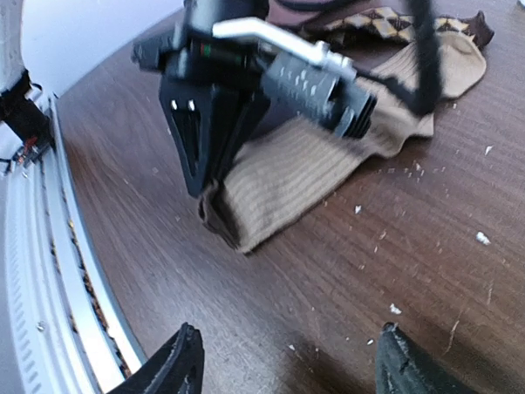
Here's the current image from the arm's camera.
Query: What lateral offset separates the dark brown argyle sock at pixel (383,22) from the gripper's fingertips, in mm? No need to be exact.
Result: right by 104 mm
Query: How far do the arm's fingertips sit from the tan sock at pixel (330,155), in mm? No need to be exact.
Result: approx. 133 mm
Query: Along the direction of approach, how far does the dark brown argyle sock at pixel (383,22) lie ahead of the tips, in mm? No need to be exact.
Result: approx. 256 mm
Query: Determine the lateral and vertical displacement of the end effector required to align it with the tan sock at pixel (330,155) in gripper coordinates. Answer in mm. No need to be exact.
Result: right by 30 mm; up by 24 mm
